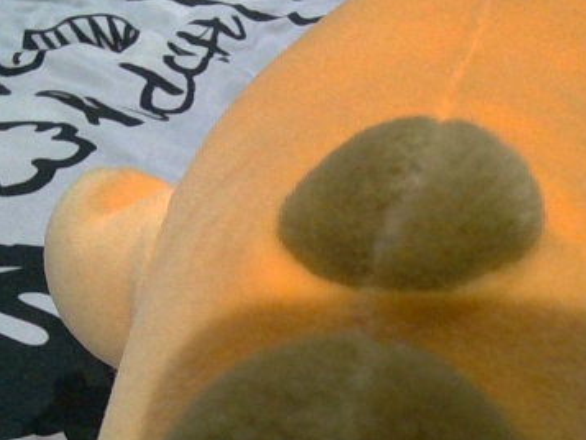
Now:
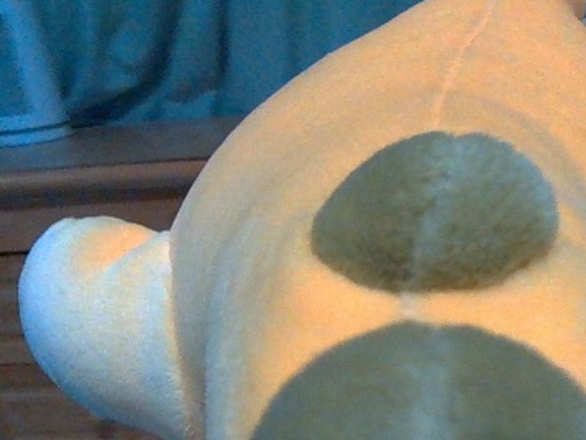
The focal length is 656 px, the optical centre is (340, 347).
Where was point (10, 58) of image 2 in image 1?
out of view
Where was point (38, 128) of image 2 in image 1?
out of view
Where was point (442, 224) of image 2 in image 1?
moved
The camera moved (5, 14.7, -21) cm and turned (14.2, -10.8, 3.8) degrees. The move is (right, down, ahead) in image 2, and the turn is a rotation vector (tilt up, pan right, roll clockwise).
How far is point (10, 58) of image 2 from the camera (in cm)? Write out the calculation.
In image 1: out of view, so can't triangulate
Estimated depth ≈ 88.0 cm
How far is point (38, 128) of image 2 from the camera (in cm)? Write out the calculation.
In image 1: out of view, so can't triangulate
Estimated depth ≈ 91.7 cm
